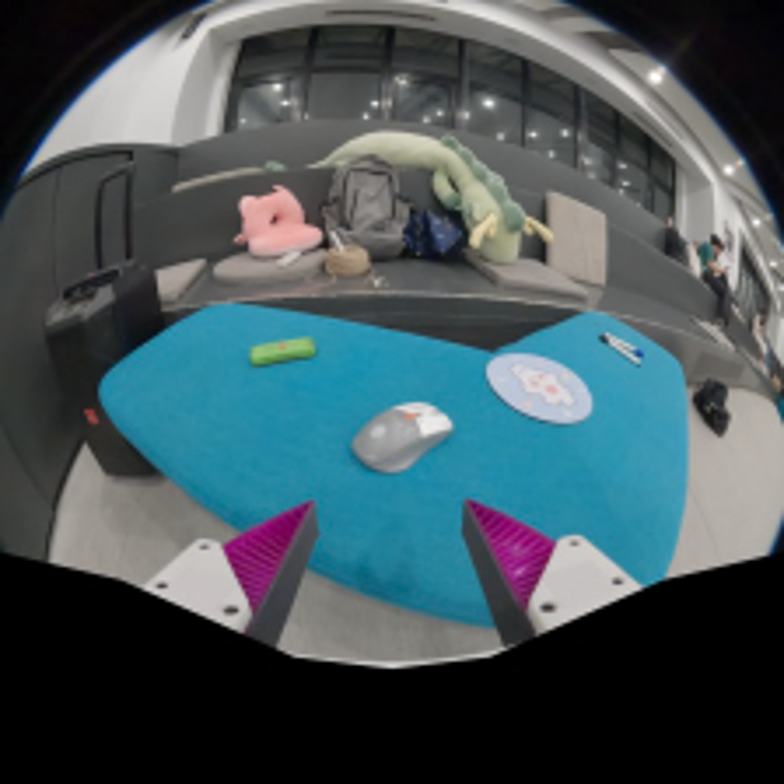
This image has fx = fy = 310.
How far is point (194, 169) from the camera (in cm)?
116.2
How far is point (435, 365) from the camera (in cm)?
51.6
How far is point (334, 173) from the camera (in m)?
1.022
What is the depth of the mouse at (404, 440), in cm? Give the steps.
Real size ~ 5.9 cm
Endpoints: (384, 414), (416, 455)
Size in pixels = sqrt((416 - 384)**2 + (455 - 414)**2) = 52 px
Distance = focal length * real size / size in pixels = 310 * 5.9 / 52 = 35.2 cm
